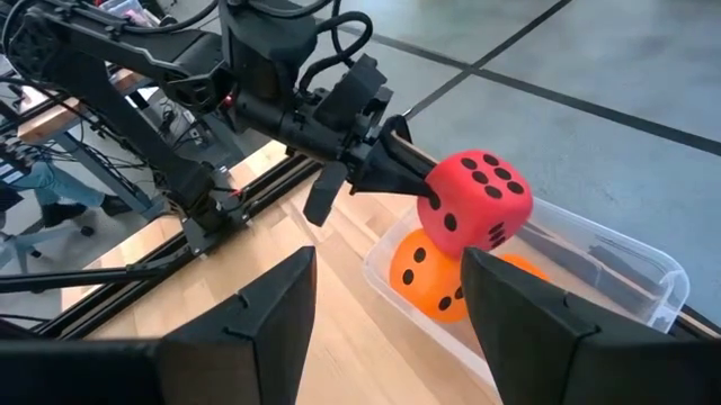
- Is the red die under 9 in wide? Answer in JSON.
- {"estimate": true}
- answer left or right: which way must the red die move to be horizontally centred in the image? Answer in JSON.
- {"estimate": "left"}
